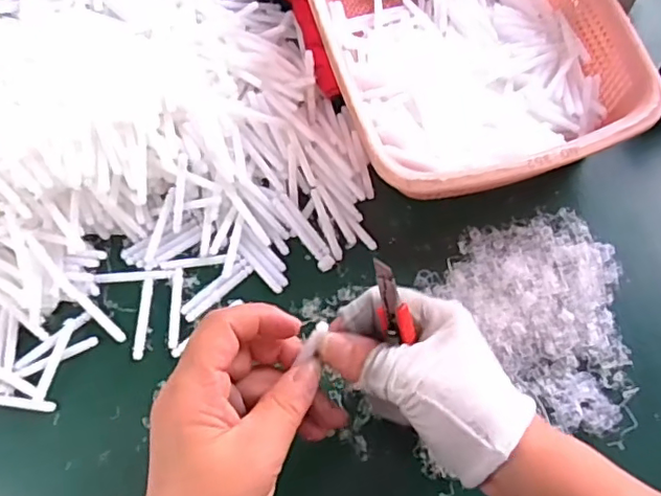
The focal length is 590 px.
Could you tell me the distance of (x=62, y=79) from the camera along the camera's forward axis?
18.58 inches

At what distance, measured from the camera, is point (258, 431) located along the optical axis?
0.281 metres

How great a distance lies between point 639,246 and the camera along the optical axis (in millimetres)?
435

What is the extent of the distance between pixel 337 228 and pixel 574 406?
20.5cm

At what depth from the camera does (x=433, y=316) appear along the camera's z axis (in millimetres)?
313

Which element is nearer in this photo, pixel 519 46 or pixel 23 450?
pixel 23 450

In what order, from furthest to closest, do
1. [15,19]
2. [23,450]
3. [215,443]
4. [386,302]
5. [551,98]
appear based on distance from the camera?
1. [15,19]
2. [551,98]
3. [23,450]
4. [386,302]
5. [215,443]

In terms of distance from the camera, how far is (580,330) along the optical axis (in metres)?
0.397

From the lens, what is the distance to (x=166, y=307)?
1.421 feet

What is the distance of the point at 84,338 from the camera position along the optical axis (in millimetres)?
423

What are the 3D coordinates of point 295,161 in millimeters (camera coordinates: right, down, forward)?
(-26, -67, 457)

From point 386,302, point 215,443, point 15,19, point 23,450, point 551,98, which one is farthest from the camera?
point 15,19

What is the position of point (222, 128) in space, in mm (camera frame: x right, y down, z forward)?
(-81, -91, 450)

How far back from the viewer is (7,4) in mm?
547

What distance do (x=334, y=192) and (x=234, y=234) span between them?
8.2 cm

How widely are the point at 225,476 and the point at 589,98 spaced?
368 millimetres

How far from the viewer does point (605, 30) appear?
0.438 metres

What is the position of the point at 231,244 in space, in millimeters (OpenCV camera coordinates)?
(-73, -3, 445)

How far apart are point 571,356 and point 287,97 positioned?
0.290 metres

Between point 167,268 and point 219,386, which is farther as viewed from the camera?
point 167,268

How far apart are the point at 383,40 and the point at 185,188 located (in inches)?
8.01

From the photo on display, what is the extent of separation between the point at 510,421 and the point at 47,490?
0.986ft

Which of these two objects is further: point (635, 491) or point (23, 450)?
point (23, 450)
